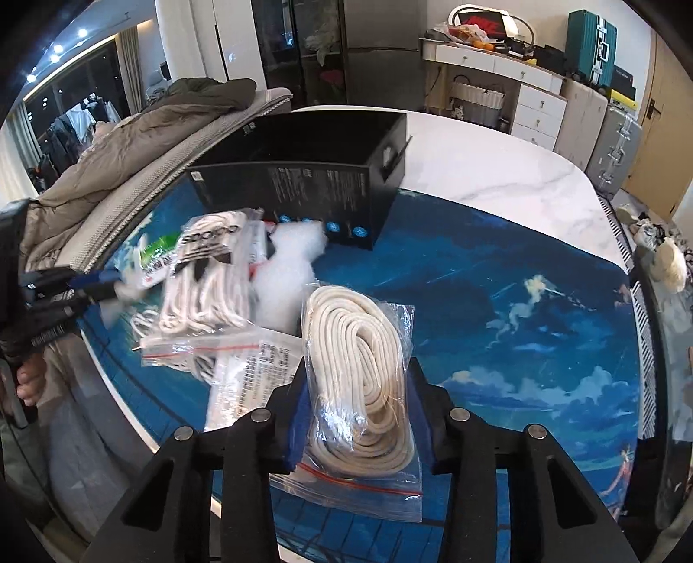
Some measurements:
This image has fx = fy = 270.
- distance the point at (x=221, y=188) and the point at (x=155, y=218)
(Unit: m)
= 0.176
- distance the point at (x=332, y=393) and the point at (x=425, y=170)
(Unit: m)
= 0.250
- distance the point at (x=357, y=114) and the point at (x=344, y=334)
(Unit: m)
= 0.204
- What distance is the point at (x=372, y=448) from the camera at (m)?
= 0.095
